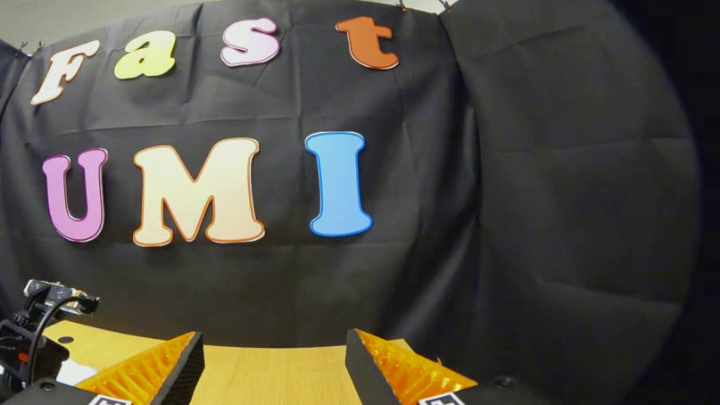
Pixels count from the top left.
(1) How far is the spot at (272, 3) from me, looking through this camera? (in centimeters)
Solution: It's about 84.5 cm away.
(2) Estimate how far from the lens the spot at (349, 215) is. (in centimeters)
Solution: Around 77.8 cm.
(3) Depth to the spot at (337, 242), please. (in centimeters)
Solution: 76.7 cm, roughly.
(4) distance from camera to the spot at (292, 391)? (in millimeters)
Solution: Somewhere near 479 mm.
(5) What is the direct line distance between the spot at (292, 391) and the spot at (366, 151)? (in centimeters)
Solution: Around 71.7 cm, point to point.
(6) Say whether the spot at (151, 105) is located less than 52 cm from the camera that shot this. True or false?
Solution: False.
